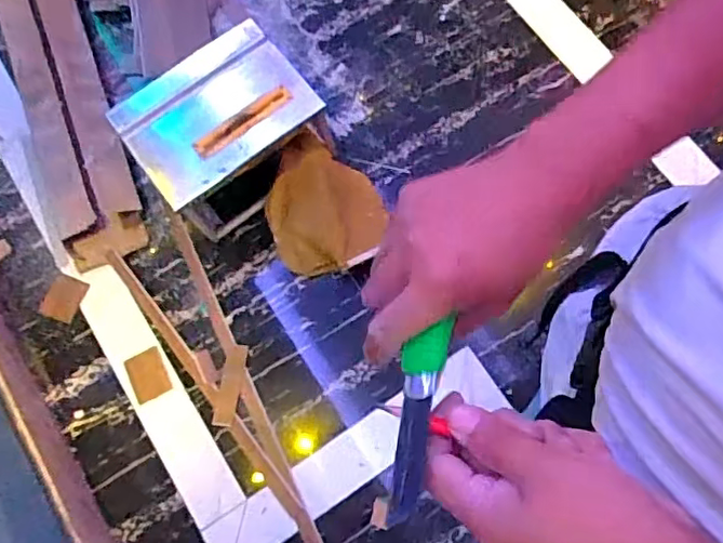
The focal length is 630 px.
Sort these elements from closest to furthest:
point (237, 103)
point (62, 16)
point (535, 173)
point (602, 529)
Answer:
1. point (602, 529)
2. point (535, 173)
3. point (237, 103)
4. point (62, 16)

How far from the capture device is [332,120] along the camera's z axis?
1.537 metres

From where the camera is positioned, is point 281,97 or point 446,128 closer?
point 281,97

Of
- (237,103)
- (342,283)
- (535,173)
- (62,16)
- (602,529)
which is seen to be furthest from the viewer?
(62,16)

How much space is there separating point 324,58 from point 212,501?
1.063m

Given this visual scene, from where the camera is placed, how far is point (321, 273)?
1451 millimetres

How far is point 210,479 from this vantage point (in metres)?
1.342

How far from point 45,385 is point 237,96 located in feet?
2.425

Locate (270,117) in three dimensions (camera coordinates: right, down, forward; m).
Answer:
(-0.184, -0.315, 1.296)

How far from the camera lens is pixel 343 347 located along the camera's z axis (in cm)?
141.7

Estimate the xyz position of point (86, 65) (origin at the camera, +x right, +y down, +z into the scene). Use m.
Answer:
(-0.667, -0.502, 1.574)

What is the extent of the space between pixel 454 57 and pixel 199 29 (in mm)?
649

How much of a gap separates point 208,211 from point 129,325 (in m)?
0.307

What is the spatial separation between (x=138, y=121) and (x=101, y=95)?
0.257 metres

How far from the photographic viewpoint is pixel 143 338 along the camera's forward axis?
1.429 meters

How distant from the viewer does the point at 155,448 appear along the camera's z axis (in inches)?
53.64

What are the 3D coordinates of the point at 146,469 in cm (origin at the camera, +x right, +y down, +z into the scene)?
(-45.0, 41.7, 134.9)

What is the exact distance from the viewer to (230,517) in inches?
51.59

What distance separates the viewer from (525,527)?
0.279 metres

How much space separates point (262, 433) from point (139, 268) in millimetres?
470

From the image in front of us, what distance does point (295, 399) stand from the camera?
139.6cm

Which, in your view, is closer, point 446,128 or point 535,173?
point 535,173

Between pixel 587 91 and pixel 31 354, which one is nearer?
pixel 587 91
